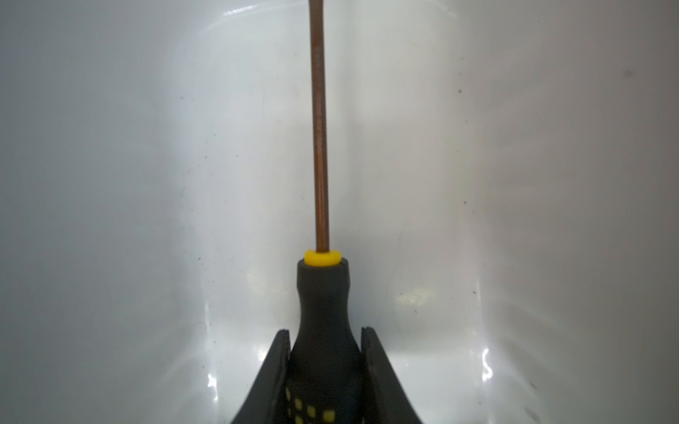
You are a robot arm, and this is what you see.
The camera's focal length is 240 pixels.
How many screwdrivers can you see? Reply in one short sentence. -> I can see one screwdriver.
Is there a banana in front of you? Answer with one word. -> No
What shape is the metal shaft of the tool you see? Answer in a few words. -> Long, thin and straight
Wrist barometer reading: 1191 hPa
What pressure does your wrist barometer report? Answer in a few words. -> 1191 hPa
Depth reading at the spot at pixel (372, 18)? [meters] -> about 0.101 m
